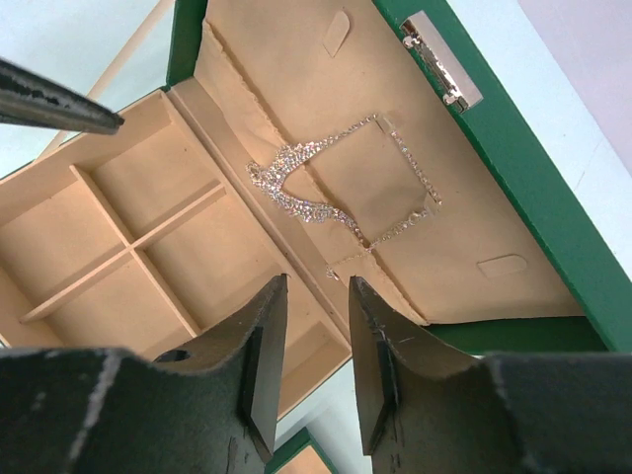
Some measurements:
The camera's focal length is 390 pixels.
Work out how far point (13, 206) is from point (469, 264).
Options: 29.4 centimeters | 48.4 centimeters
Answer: 29.4 centimeters
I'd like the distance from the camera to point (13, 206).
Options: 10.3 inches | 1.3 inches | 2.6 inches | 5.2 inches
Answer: 10.3 inches
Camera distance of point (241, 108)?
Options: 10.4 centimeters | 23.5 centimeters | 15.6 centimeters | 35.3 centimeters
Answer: 23.5 centimeters
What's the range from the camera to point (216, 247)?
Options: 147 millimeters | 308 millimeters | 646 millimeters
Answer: 308 millimeters
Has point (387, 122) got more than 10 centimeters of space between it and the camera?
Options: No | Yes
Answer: Yes
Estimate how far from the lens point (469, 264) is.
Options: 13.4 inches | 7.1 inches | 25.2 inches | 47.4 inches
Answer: 7.1 inches
